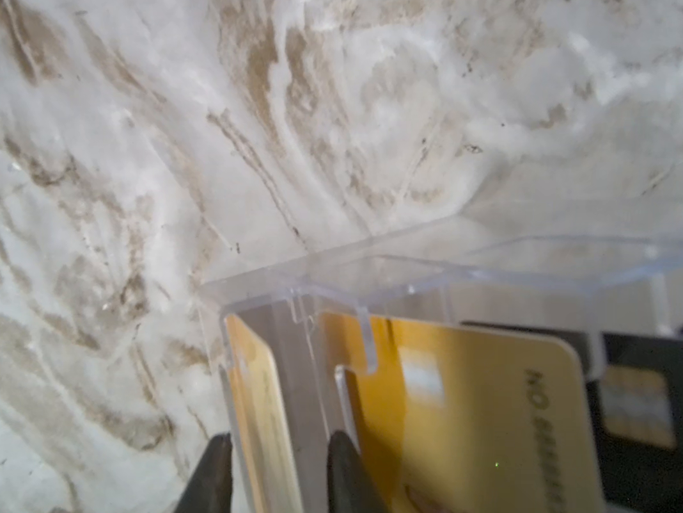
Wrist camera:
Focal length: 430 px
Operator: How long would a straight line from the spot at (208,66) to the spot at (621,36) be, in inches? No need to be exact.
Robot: 5 inches.
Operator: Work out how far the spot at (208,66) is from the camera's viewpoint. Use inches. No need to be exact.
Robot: 4 inches.
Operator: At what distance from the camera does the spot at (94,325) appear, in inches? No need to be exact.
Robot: 4 inches.
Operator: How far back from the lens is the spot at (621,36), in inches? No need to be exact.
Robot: 6 inches.
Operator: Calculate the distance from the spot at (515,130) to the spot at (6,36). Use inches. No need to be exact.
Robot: 6 inches.
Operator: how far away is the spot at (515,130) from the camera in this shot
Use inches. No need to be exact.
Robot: 6 inches.
